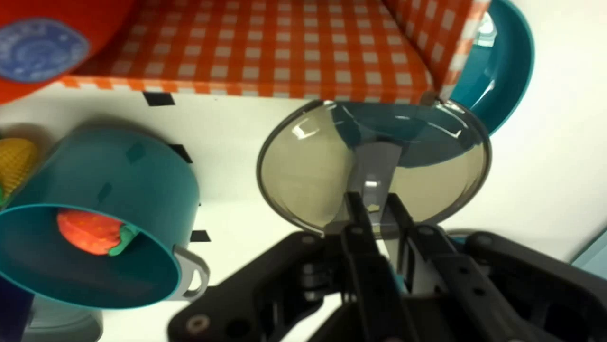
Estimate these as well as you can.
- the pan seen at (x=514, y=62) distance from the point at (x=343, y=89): 0.14m
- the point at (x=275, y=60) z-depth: 0.13m
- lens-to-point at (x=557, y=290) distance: 0.10m
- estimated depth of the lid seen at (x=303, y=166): 0.16m
